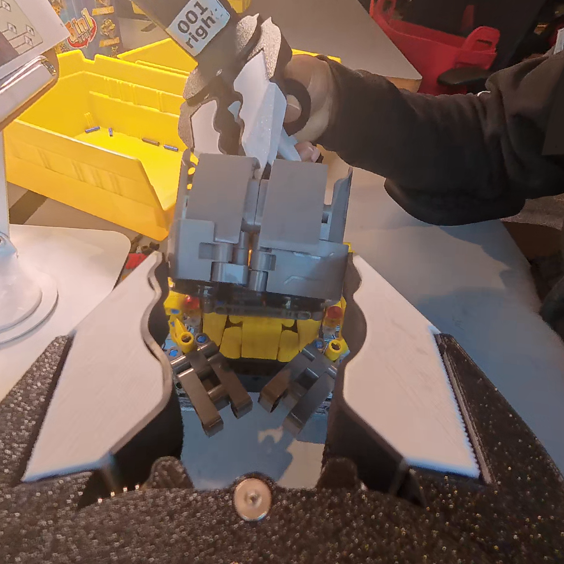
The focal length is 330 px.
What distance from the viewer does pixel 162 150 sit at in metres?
0.50

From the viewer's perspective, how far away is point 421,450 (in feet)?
0.21

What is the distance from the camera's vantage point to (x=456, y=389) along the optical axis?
77 mm

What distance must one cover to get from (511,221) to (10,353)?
1.976ft

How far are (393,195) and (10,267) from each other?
45.5 cm

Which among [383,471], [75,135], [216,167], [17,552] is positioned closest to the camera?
[17,552]

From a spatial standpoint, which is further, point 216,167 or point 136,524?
point 216,167

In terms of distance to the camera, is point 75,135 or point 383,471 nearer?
point 383,471

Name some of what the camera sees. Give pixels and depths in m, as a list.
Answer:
- white stand [4, 291]: 0.278 m
- black sleeve [444, 142]: 0.350 m
- grey table [466, 300]: 0.353 m

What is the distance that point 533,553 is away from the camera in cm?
5.1

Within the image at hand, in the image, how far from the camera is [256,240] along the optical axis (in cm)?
14.0

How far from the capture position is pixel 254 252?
5.46 inches

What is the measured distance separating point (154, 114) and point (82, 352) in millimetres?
498

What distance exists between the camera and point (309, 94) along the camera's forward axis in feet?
0.87

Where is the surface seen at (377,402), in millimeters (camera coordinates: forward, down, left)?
(73, 26, -20)

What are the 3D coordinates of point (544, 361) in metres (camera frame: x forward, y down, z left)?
(0.311, 0.072, -0.233)

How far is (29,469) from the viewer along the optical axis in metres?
0.06

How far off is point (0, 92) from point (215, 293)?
0.597 ft
